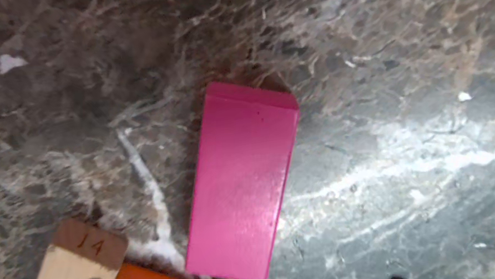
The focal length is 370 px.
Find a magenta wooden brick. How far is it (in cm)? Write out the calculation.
Pixel: (249, 118)
Edge pixels: (196, 176), (283, 189)
Size in the image = sqrt((283 - 196)^2 + (189 - 176)^2) = 88 px
Actual size ≈ 2.8 cm
Distance from the camera = focal length * actual size / size in the image = 370 * 2.8 / 88 = 11.8 cm
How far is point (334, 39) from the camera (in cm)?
12.0
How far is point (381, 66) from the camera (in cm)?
12.2
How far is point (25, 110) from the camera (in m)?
0.127
